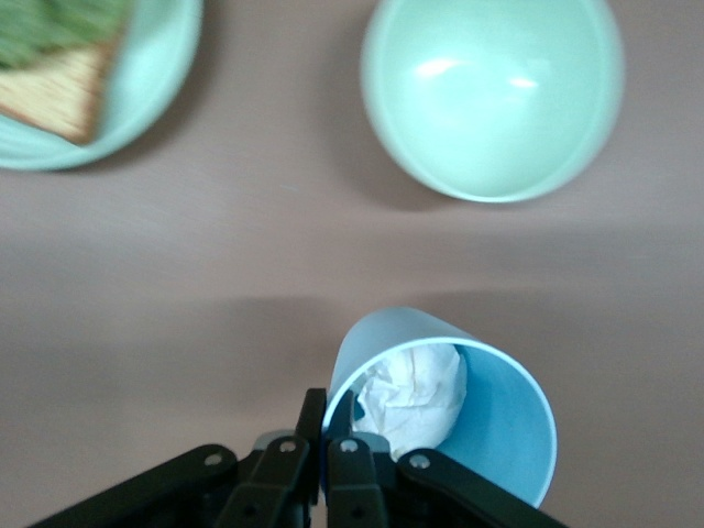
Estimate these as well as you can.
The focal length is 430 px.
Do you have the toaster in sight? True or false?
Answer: False.
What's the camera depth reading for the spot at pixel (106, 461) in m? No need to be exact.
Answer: 0.29 m.
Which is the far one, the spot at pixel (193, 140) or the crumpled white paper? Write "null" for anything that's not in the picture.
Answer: The spot at pixel (193, 140).
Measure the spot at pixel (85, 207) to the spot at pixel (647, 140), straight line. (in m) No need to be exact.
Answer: 0.38 m.
